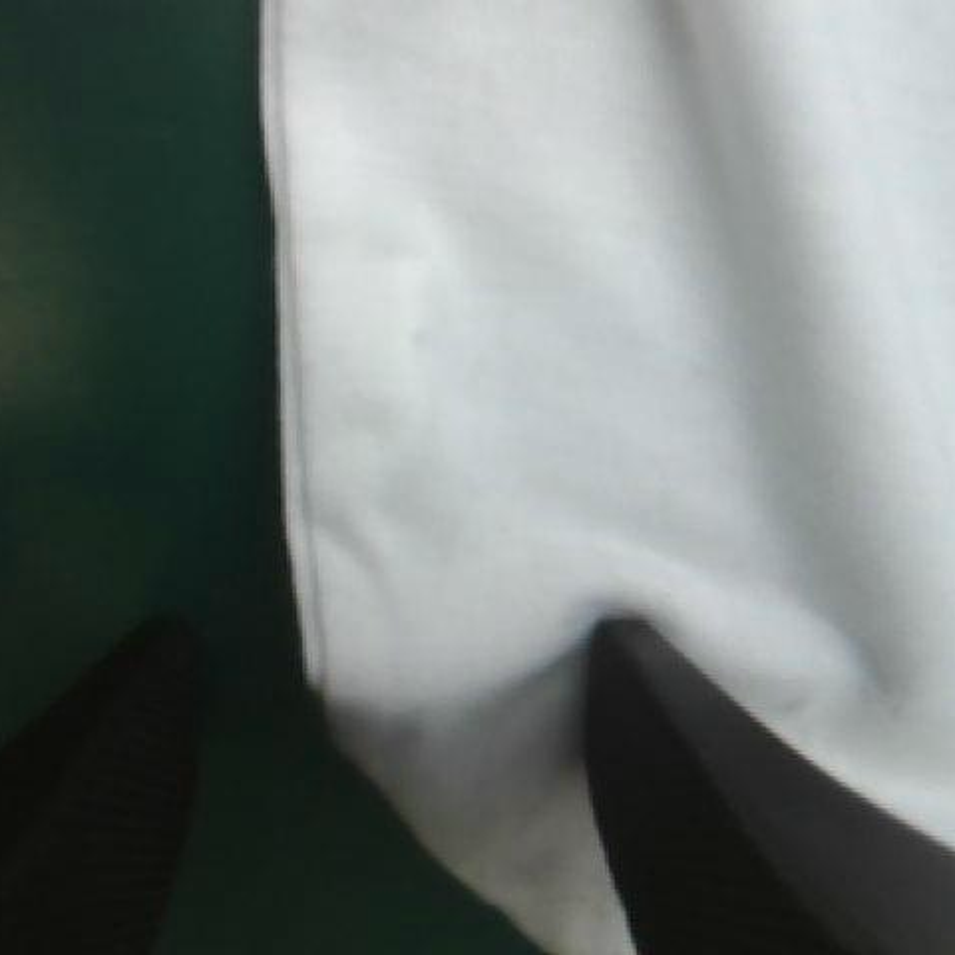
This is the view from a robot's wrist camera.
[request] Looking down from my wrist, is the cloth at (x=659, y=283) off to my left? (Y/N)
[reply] N.
